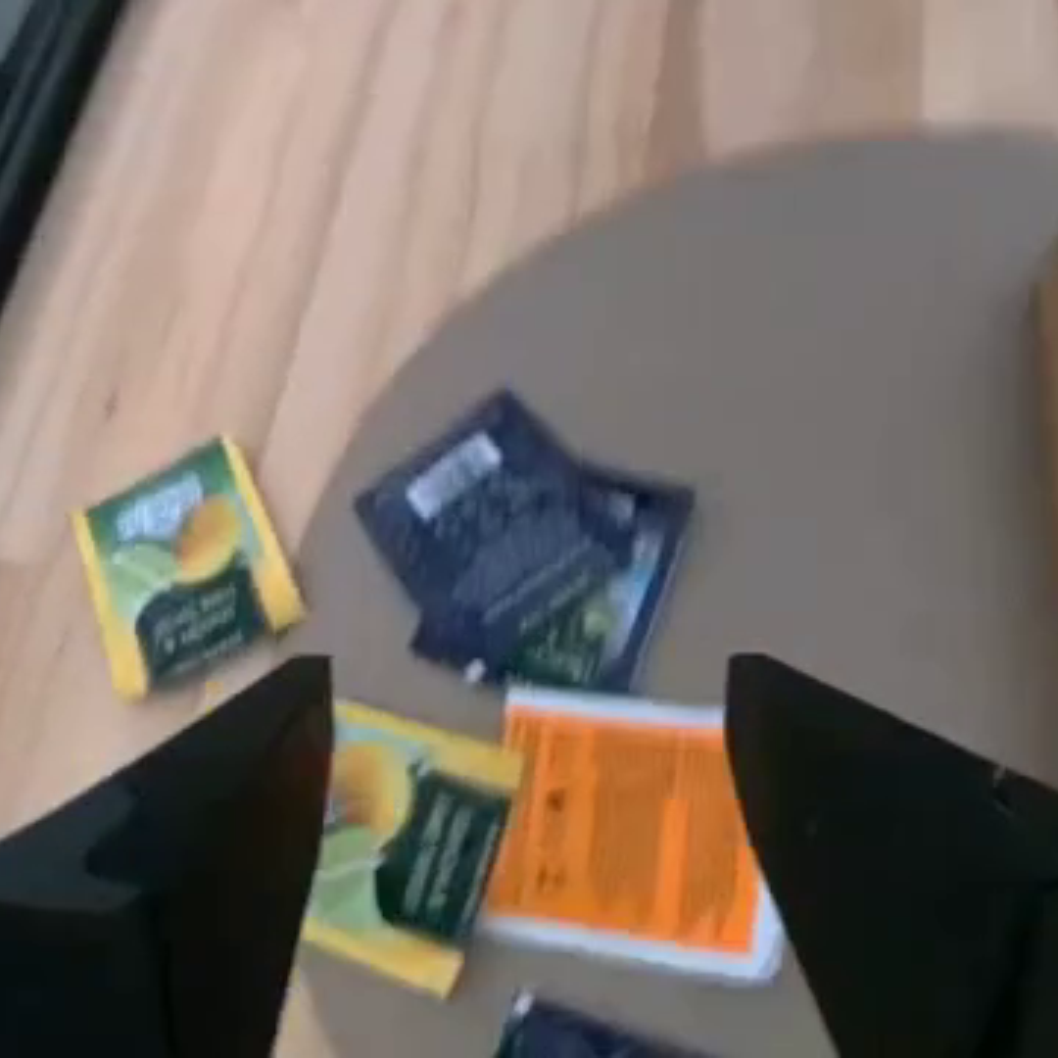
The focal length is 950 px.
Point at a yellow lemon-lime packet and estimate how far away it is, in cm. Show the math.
Location: (183, 556)
Opposite edges: (96, 610), (270, 524)
Size in the image = √((270 - 96)² + (610 - 524)²) = 194 px
Actual size ≈ 6.5 cm
Depth = focal length · actual size / size in the image = 950 · 6.5 / 194 = 31.8 cm
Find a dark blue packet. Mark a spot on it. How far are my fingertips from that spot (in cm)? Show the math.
Where the fingertips would meet: at (536, 703), depth ≈ 11.0 cm
Dark blue packet: at (495, 539), depth ≈ 28.8 cm
Forward = object depth - fingertip depth = 28.8 - 11.0 = 17.8 cm
Right of the fingertips ≈ 0.4 cm
Down from the fingertips ≈ -1.9 cm
Distance = √(forward² + right² + down²) = √(17.8² + 0.4² + (-1.9)²) = 17.9 cm
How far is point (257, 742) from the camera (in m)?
0.081
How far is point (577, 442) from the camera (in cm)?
30.4
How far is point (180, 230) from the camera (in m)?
0.377
